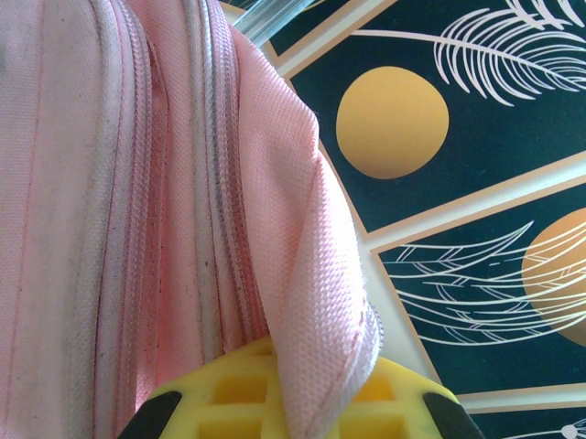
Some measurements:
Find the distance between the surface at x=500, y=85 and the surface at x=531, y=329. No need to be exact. A string stretched from the surface at x=500, y=85 to the surface at x=531, y=329 would measure 388 mm.
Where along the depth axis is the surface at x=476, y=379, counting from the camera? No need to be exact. The range from the camera to the surface at x=476, y=379 is 651 mm.
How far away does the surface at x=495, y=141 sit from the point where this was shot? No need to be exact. The z-distance from the camera to the surface at x=495, y=141 is 525 mm.
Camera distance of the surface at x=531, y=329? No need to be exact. Looking through the camera, the surface at x=531, y=329 is about 583 mm away.
